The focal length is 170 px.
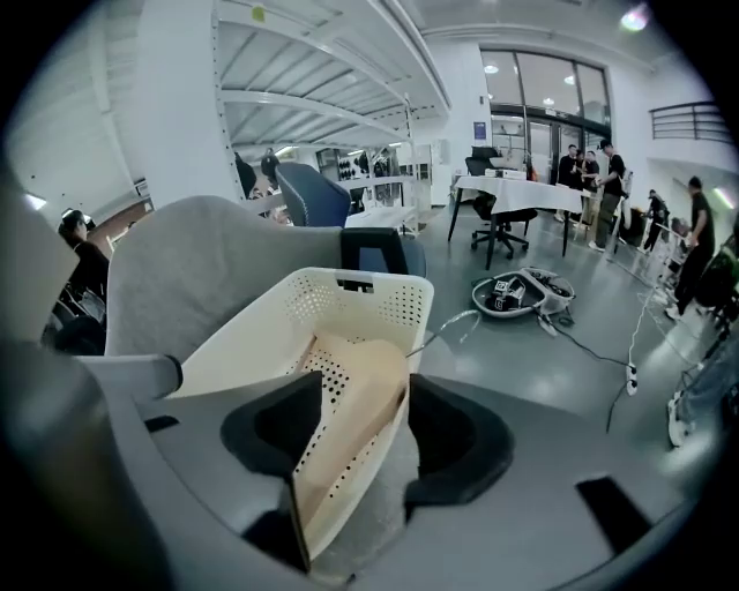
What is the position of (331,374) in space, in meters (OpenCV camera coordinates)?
(-0.060, 0.141, 0.274)

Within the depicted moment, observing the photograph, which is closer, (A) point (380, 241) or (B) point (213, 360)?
(B) point (213, 360)

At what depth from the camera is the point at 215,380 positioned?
0.188m

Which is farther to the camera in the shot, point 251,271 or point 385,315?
point 251,271

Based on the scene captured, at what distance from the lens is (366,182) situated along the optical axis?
3.466ft

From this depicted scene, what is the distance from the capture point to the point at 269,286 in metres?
0.350

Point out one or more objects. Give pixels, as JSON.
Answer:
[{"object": "broad hanger", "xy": [345, 439]}]

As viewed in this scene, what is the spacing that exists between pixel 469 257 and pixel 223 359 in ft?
6.000

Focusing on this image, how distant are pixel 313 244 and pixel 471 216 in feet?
11.521

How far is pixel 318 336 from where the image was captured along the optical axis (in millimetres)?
351

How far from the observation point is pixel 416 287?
220mm

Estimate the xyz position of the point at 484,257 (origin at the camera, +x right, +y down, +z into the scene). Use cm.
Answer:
(112.8, -31.8, 149.1)

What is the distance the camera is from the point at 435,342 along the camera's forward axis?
0.308m

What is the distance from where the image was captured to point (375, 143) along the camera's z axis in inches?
61.00

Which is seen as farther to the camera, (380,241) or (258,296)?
(258,296)

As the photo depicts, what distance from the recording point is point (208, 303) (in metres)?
0.273

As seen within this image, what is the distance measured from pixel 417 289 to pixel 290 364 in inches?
10.53

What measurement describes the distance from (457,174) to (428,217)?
1.891m
